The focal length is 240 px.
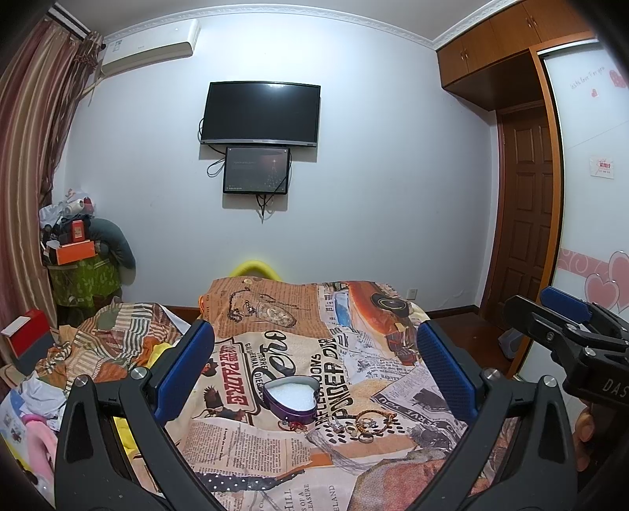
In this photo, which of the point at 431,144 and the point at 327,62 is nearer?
the point at 327,62

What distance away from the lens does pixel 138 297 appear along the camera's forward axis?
1.443 meters

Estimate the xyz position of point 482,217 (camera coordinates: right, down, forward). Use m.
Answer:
(1.569, -0.340, 1.862)

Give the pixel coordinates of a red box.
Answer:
[30,330]

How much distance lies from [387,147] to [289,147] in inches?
27.29

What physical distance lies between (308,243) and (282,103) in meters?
0.942

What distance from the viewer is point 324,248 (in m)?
1.637

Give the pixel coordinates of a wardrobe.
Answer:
(581,177)

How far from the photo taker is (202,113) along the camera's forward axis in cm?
128.6

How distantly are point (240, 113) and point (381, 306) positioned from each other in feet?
4.440

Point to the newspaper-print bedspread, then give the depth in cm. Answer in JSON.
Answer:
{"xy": [252, 448], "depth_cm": 24.1}

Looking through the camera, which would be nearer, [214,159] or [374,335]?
[374,335]

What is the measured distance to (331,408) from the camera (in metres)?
0.351

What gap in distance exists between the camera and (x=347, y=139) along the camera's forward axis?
4.943ft

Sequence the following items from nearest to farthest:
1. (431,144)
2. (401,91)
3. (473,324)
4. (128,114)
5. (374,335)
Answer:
(374,335) < (128,114) < (401,91) < (431,144) < (473,324)

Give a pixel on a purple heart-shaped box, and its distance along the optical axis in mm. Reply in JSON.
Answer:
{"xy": [290, 399], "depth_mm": 350}

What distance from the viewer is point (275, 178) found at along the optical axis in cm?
140.4

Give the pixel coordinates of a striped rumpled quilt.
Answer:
[114, 346]

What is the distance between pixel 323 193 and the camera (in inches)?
61.25

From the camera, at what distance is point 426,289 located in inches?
74.34

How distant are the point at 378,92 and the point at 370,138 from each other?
403 millimetres

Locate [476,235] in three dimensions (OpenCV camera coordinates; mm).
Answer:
(1499, -165, 1887)
